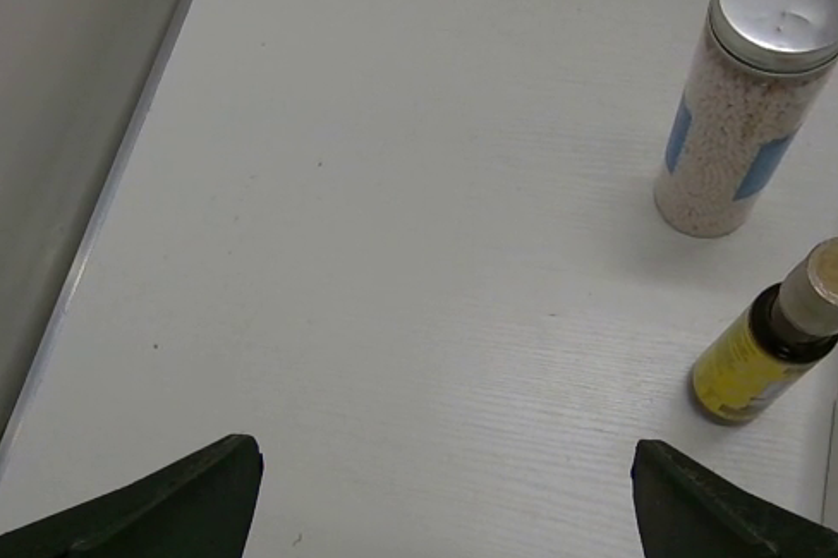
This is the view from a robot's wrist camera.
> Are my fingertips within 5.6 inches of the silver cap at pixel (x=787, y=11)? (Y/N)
N.
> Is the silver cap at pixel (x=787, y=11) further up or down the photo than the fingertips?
Up.
